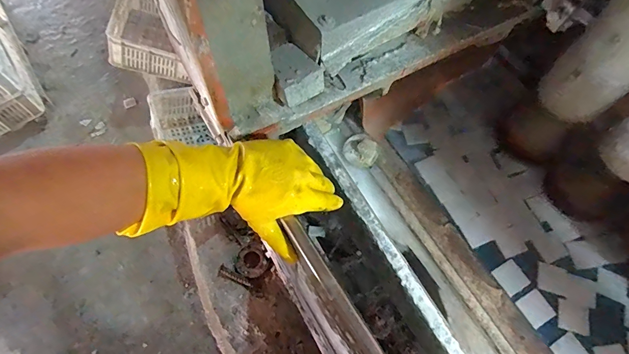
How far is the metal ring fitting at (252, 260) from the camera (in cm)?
115.3
